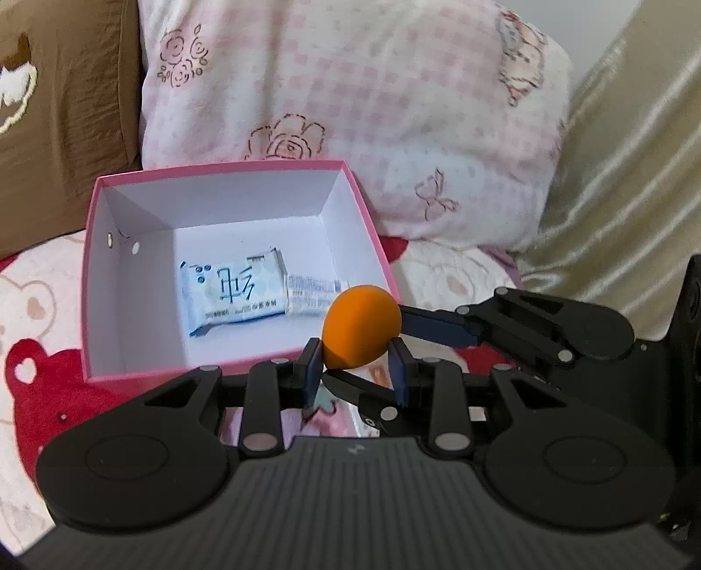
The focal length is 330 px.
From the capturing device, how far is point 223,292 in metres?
0.327

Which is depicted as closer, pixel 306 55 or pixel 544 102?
pixel 306 55

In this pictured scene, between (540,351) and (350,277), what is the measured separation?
26.7 cm

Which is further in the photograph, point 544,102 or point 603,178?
point 603,178

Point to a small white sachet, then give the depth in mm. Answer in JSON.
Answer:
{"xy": [309, 298], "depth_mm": 348}

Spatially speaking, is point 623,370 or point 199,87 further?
point 199,87

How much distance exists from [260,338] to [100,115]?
1.035ft

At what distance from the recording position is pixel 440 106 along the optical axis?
0.359m

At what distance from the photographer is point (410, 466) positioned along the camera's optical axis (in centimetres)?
5.3

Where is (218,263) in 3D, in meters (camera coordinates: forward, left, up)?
(0.363, 0.159, 0.008)

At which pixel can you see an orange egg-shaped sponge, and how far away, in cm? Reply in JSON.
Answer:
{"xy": [360, 325], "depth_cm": 14.8}

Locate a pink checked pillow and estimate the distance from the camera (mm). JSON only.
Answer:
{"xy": [373, 97], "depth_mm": 341}

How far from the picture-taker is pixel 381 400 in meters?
0.122

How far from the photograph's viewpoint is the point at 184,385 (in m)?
0.079

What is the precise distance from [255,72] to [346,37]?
0.104 meters

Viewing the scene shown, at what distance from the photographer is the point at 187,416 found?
0.207ft

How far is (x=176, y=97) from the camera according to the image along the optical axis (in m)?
0.278

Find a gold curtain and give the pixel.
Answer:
[635, 167]

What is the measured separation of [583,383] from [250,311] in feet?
1.012

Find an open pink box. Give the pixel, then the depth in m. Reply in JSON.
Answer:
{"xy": [103, 281], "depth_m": 0.253}

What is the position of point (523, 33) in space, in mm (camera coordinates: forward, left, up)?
(318, -234, 327)

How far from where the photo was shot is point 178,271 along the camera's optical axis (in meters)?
0.340

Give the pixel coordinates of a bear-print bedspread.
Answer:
[31,307]
